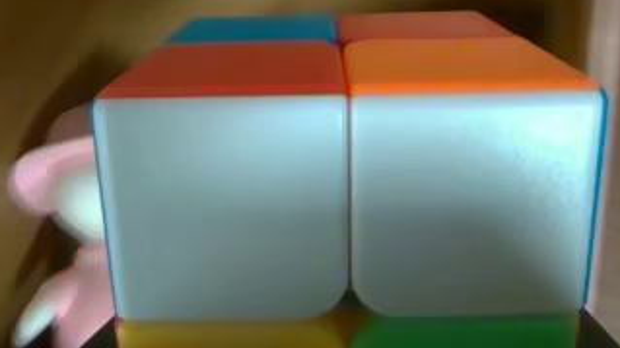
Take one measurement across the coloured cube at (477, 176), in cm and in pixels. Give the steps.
Real size ~ 2.3 cm
Edge pixels: (352, 180), (596, 173)
Apparent size = sqrt((596 - 352)**2 + (180 - 173)**2) = 244 px
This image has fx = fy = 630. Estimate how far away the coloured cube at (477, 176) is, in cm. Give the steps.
Distance = focal length * real size / apparent size = 630 * 2.3 / 244 = 5.9 cm
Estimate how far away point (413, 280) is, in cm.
6.4
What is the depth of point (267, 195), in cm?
6.1
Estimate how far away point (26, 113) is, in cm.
23.2
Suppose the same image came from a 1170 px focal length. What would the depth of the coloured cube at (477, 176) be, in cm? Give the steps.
Distance = focal length * real size / apparent size = 1170 * 2.3 / 244 = 11.0 cm
